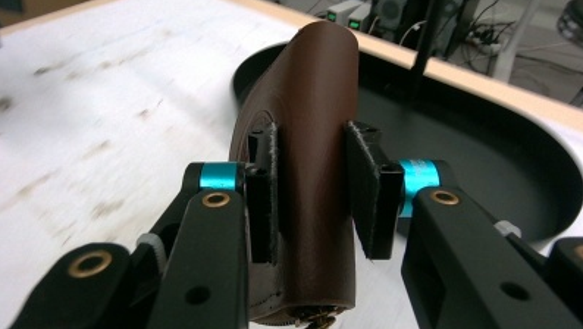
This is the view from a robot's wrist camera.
Pick the nearer of the spot at x=539, y=34 and the spot at x=262, y=156. Answer in a sentence.
=> The closer one is the spot at x=262, y=156.
What's the depth of the spot at x=441, y=37 in this frame? Tell me briefly.
=> Close to 147.4 cm.
If I'm looking through this camera, how far away is the spot at x=560, y=275? Tell me briefly.
=> 6.4 cm, roughly.
